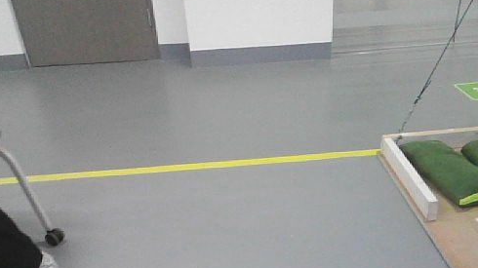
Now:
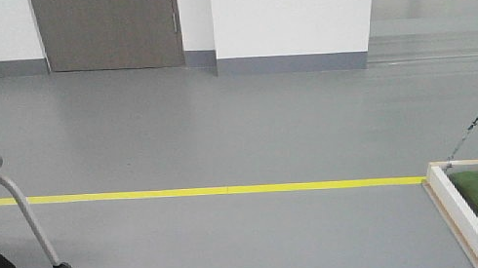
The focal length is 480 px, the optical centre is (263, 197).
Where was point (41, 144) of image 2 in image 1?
[26, 132]
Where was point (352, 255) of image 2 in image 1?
[314, 214]
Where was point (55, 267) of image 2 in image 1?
[48, 232]
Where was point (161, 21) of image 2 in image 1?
[136, 17]
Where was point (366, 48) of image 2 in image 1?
[330, 39]
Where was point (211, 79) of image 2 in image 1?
[185, 70]
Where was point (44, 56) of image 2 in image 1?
[23, 51]
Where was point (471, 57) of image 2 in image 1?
[427, 47]
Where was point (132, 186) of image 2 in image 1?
[114, 165]
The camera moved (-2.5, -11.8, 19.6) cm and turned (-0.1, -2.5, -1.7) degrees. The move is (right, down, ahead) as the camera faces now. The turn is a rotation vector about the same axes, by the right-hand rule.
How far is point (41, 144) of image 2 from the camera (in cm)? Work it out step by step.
Same point in image 1: (26, 132)
Lens distortion: small
Corrected for the turn = (26, 132) rotated by (0.1, 2.5, 1.7) degrees = (53, 126)
Shift in y = 126 - 144 = -18 px
Pixels from centre = 126 - 197 = -71 px
Depth = (focal length * move down - pixels from centre * move ahead) / shift = (480 * (-11.8) - (-71) * 19.6) / (-18) = (-5664 - (-1391.6)) / (-18) = -4272.4 / (-18) = 237.4 cm
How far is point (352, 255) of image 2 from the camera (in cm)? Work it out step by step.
Same point in image 1: (314, 214)
Lens distortion: small
Corrected for the turn = (314, 214) rotated by (0.1, 2.5, 1.7) degrees = (335, 215)
Shift in y = 215 - 255 = -40 px
Pixels from centre = 215 - 197 = 18 px
Depth = (focal length * move down - pixels from centre * move ahead) / shift = (480 * (-11.8) - 18 * 19.6) / (-40) = (-5664 - 352.8) / (-40) = -6016.8 / (-40) = 150.4 cm
